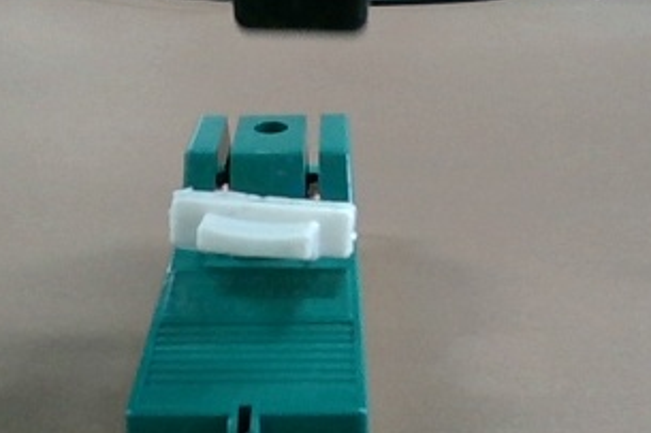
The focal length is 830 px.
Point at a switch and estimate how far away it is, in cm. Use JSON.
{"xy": [252, 382], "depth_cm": 15.0}
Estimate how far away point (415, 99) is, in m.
0.376
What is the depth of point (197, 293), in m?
0.175
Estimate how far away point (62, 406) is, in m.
0.187
